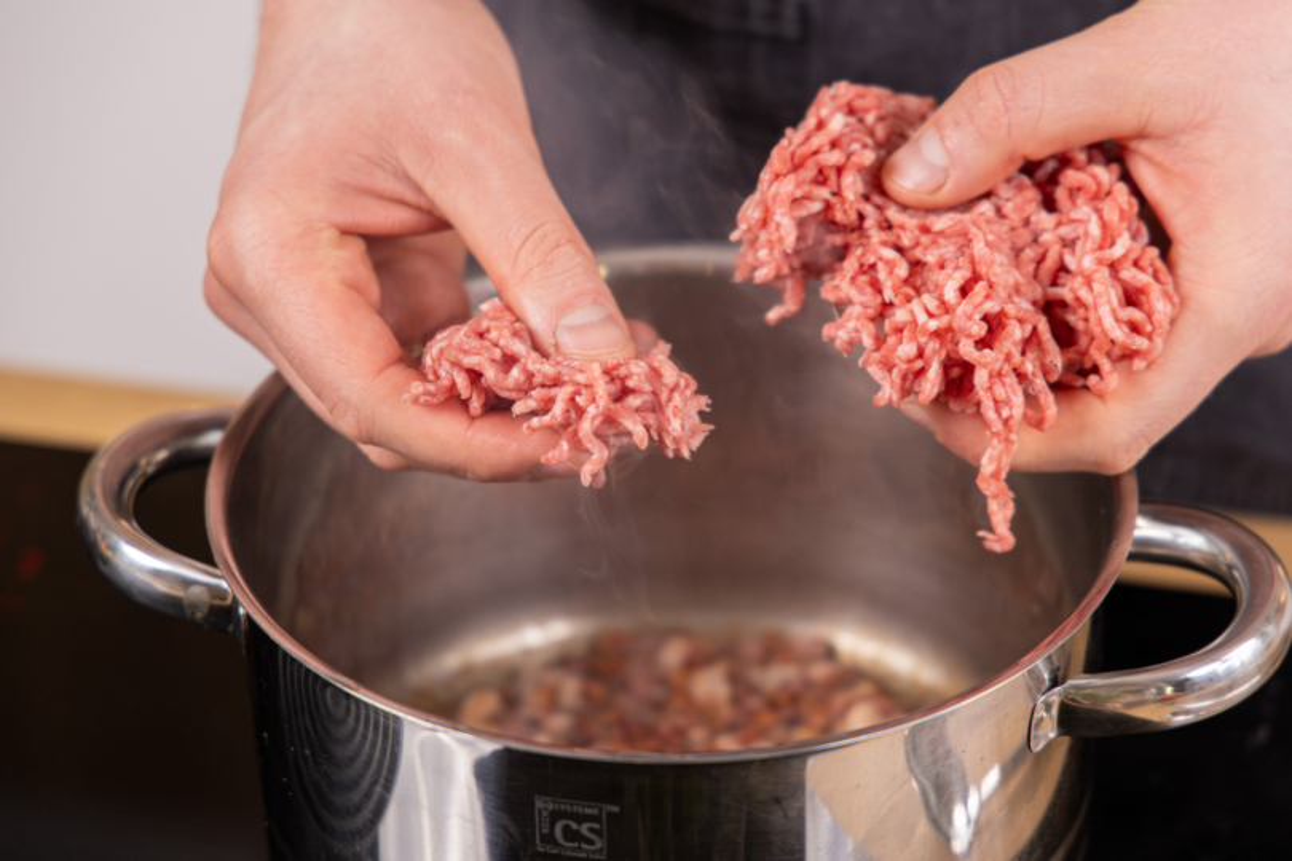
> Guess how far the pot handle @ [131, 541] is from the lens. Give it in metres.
0.387 metres
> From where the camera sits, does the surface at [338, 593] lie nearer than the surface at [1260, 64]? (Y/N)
N
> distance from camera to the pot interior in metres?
0.530 metres
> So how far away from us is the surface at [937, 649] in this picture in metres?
0.513 metres
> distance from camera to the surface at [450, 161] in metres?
0.405 metres
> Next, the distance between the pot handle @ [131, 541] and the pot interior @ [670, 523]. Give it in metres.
0.189 metres
